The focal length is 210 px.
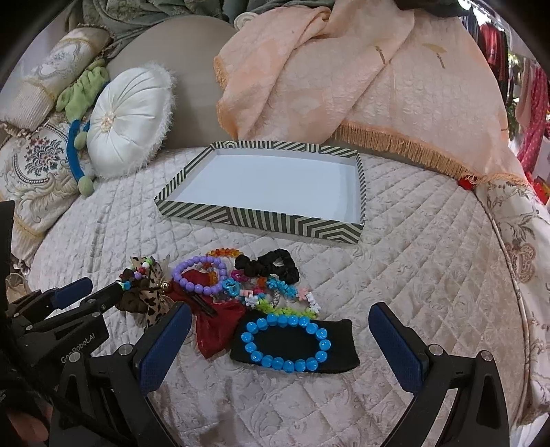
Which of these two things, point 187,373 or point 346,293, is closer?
point 187,373

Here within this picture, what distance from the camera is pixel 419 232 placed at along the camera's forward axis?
0.910ft

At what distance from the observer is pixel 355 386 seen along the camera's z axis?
15.3cm

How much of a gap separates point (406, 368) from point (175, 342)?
0.347 ft

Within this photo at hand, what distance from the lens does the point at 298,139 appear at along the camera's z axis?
1.549ft

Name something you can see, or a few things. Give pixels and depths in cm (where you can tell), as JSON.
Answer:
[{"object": "blue bead bracelet", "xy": [285, 344]}, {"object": "striped tray", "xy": [261, 220], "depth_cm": 29.6}, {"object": "peach fringed blanket", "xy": [344, 86], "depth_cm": 36.0}, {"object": "red bow", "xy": [220, 327], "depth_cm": 18.5}, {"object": "black scrunchie", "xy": [272, 266], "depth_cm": 23.3}, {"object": "purple bead bracelet", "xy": [201, 275]}]

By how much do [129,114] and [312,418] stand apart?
0.748 metres

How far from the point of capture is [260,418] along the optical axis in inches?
5.60

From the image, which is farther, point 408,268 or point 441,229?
point 441,229

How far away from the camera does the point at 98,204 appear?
17.58 inches

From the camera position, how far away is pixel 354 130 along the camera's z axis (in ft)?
1.382

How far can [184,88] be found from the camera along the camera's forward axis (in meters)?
0.477

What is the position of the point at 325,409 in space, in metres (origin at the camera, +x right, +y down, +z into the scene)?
(0.043, 0.147, 0.143)

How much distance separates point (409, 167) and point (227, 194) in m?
0.428

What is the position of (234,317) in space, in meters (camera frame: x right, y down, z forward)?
(-0.040, 0.070, 0.189)

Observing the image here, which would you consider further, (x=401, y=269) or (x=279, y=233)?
(x=279, y=233)

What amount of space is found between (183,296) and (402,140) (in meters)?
0.546

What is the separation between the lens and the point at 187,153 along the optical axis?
0.566 meters
